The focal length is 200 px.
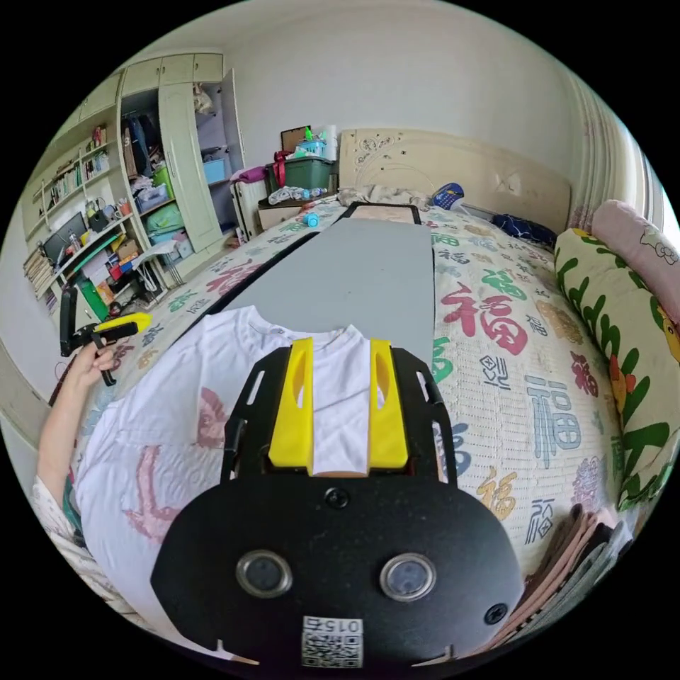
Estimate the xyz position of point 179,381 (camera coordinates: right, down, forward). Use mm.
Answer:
(-299, 70, 305)

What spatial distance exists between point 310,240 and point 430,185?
144.3cm

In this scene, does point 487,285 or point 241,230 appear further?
point 241,230

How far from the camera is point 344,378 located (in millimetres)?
303

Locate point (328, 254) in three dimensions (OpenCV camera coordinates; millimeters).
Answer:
(-35, -301, 638)

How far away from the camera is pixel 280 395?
8.1 cm

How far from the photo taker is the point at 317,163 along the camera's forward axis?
1367 millimetres

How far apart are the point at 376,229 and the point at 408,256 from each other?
1.084 ft

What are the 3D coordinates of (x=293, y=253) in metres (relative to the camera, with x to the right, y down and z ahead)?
(-0.161, -0.322, 0.667)

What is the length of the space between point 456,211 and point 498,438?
1.776 metres

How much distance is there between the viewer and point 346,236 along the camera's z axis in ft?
2.543

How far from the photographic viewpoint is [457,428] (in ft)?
0.821

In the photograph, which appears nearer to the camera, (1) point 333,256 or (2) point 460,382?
(2) point 460,382

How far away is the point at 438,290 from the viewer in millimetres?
481

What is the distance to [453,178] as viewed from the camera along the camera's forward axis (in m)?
1.200

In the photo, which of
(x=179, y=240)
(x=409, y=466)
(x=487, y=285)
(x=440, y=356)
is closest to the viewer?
(x=409, y=466)

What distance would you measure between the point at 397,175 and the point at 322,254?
1.517 metres

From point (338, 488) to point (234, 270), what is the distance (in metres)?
0.791

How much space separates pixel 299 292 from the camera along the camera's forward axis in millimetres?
484

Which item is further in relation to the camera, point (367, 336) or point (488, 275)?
point (488, 275)

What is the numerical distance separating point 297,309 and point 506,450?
0.471 meters

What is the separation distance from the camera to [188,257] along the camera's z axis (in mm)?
1907

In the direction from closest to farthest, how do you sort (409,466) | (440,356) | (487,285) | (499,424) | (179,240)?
(409,466) → (499,424) → (440,356) → (487,285) → (179,240)
